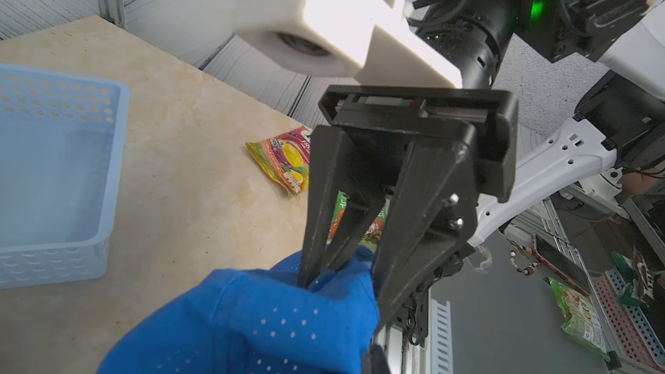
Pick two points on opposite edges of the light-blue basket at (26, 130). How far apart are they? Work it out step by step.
True size ≈ 24.6 cm
Opposite edges: (26, 67), (26, 285)
Size in the image = 285 - 67 = 218 px
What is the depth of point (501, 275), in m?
0.61
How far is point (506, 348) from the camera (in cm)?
50.1
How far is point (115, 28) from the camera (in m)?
0.59
